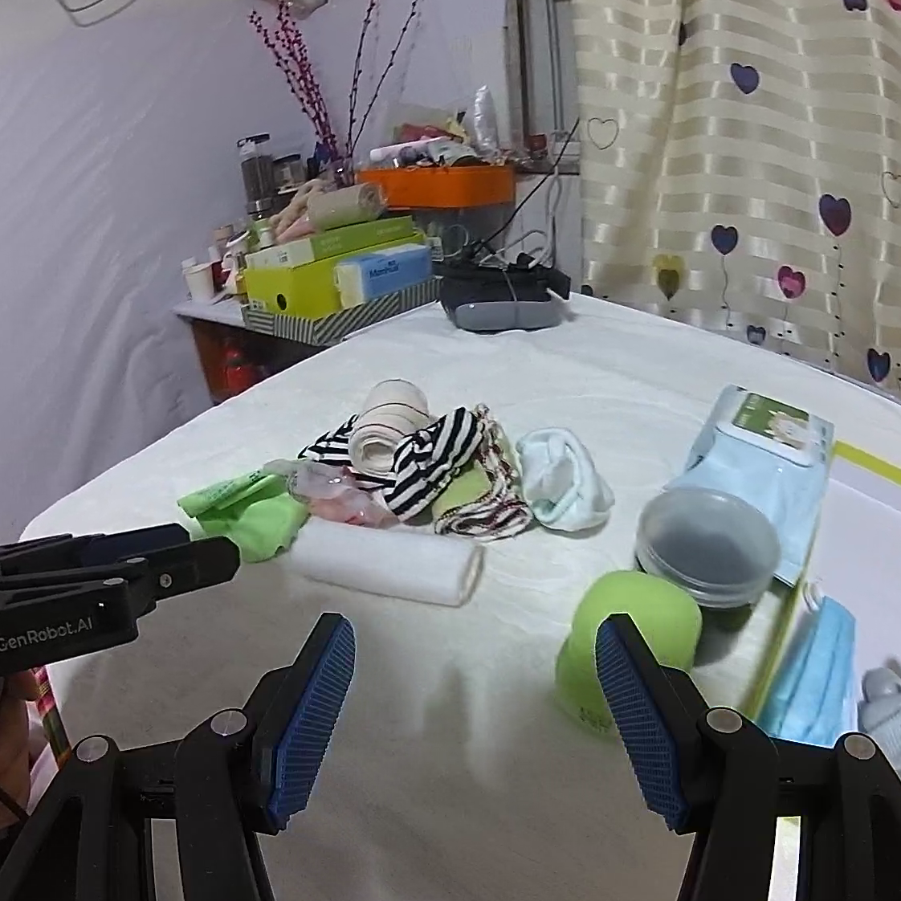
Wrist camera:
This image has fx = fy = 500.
**Question:** Does the wipes pack need to move down or up in the image so that it reaches the green bottle?
**Answer:** down

**Question:** With the pale sock as the destination, does the green bottle travel closer to the camera or farther from the camera?
**Answer:** farther

**Question:** Along the camera's axes, how far is it from the white rolled towel at [394, 564] to the dark lid at [707, 548] in each of left/right, up/down and forward/back? Roughly is fine.
**Answer:** right: 143 millimetres; up: 12 millimetres; back: 56 millimetres

**Question:** In the wrist camera image, does the pale sock need to be moved right or left to be at the green cloth at [242, 515]?
**Answer:** left

**Question:** i want the wipes pack at [772, 443] where the pale sock at [567, 479] is. how far left/right, up/down and forward/back in camera terms? Roughly is fine.
**Answer:** left: 114 millimetres; down: 20 millimetres; forward: 35 millimetres

**Question:** Is the pale sock wider than a width of 20 millimetres? Answer yes or no.
**Answer:** yes

